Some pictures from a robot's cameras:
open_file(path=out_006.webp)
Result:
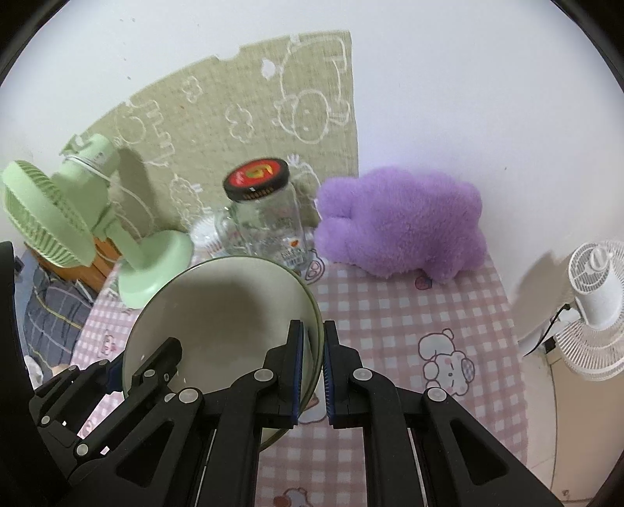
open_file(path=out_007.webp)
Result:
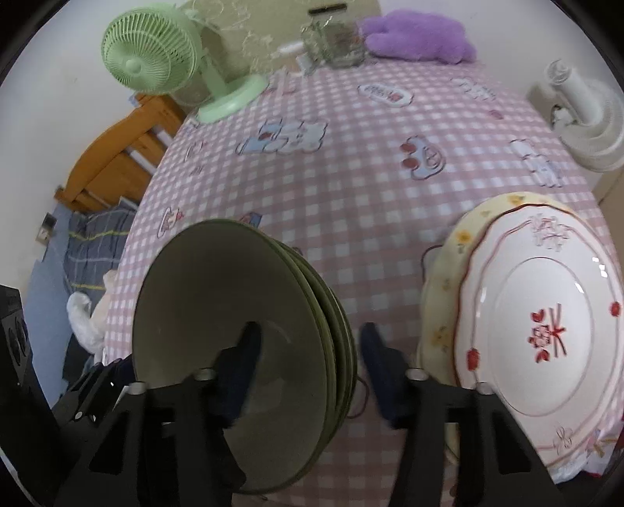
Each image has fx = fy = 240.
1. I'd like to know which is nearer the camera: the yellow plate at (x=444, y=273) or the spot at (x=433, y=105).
The yellow plate at (x=444, y=273).
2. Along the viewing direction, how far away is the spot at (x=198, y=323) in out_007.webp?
136 mm.
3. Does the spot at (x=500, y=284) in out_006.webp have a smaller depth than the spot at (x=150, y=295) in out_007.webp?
No.
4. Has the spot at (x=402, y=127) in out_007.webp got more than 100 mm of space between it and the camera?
Yes.
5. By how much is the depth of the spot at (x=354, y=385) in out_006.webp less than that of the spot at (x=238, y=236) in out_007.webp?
33 mm.
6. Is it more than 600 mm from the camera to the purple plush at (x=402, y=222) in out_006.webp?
No.
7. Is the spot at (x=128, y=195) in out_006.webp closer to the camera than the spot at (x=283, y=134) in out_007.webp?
No.
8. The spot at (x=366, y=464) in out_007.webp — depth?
128 mm.
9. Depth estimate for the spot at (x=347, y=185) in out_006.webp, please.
283 mm.
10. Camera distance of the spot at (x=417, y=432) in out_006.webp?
62 mm.
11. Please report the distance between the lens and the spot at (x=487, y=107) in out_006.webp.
185 mm.
